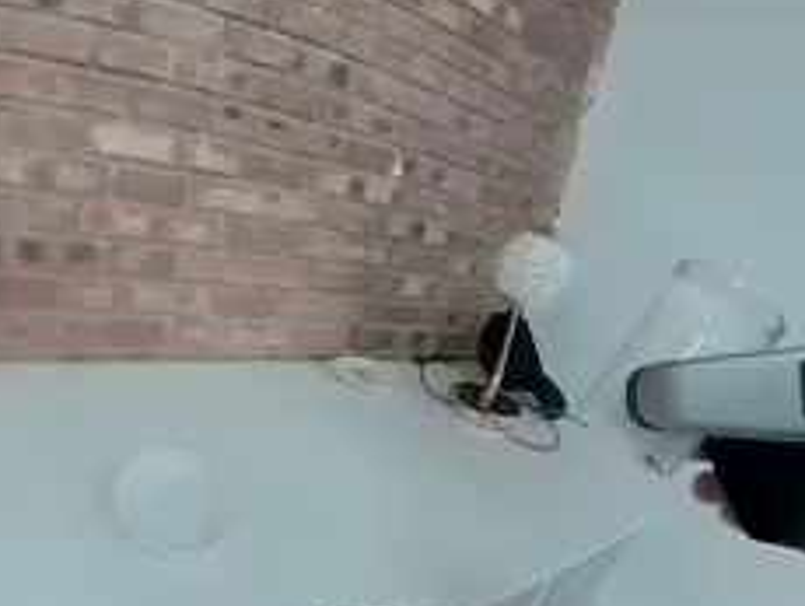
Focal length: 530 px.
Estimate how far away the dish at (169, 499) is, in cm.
56.3
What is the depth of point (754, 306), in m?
0.181
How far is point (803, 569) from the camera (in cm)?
85.9
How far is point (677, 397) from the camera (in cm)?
16.9
